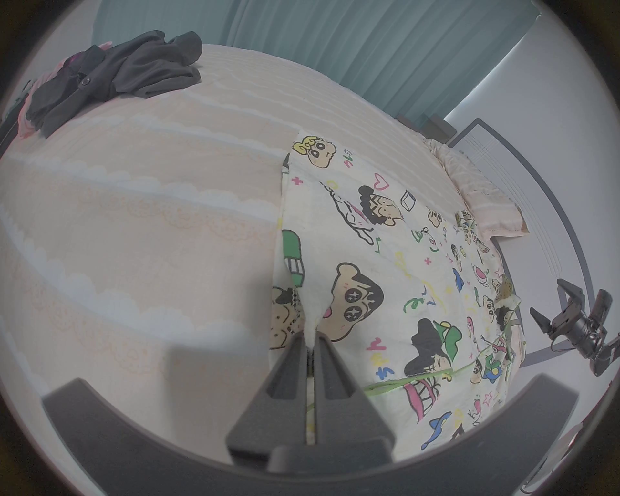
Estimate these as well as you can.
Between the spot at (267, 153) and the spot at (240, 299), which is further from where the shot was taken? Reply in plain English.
Farther: the spot at (267, 153)
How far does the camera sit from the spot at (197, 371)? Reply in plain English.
Approximately 0.056 m.
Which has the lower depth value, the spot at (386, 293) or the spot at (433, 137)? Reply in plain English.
The spot at (386, 293), by the look of it.
